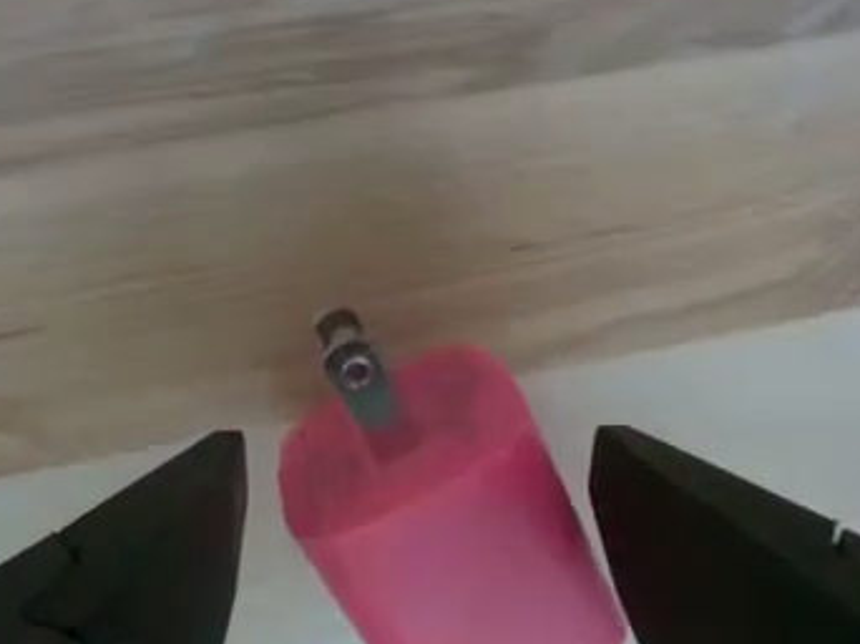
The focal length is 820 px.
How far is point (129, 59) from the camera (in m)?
0.112
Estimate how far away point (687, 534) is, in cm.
8.2
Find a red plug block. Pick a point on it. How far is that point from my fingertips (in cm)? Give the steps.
Where the fingertips would meet: pixel (430, 464), depth ≈ 11.0 cm
Red plug block: pixel (431, 516), depth ≈ 9.6 cm
Ahead = object depth − fingertip depth = 9.6 − 11.0 = -1.4 cm
Right of the fingertips ≈ -0.1 cm
Down from the fingertips ≈ 0.4 cm
Straight-line distance = √(ahead² + right² + down²) = √((-1.4)² + (-0.1)² + 0.4²) = 1.5 cm
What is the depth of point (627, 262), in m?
0.132
